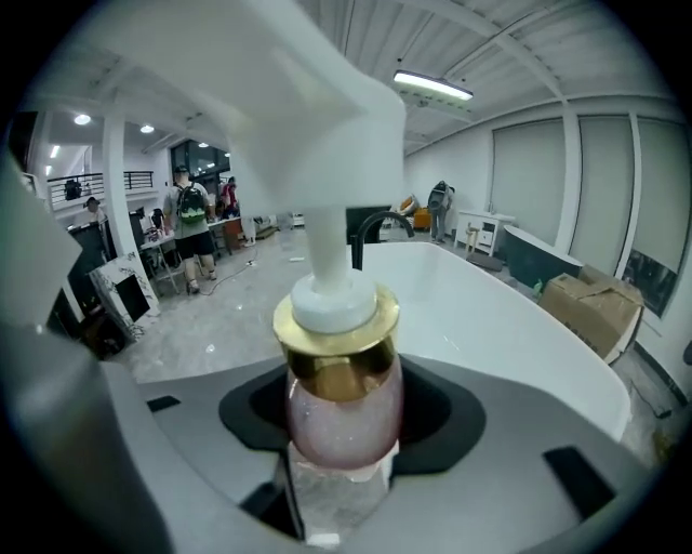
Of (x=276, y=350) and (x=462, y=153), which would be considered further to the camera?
(x=462, y=153)

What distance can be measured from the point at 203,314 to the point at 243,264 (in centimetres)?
137.0

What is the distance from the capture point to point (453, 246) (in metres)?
3.016

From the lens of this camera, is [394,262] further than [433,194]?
No

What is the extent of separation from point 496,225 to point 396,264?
223.2cm

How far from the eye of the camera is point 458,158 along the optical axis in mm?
2829

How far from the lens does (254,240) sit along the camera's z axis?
12.332 ft

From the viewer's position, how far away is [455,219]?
330.4cm

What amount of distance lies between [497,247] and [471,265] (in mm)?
2255

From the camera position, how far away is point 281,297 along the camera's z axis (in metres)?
1.640

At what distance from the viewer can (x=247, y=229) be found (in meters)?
3.472

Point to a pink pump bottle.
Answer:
(344, 401)

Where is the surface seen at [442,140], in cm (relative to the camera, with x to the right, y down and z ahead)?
(240.6, -347.7, 314.6)

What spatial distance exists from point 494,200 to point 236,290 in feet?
14.490

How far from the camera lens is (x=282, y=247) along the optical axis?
3.397 m

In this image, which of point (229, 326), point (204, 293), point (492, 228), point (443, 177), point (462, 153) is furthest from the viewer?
point (443, 177)

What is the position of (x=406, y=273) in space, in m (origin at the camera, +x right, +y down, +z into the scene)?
(0.432, -0.014, 1.204)

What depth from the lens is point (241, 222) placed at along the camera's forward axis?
3369 millimetres
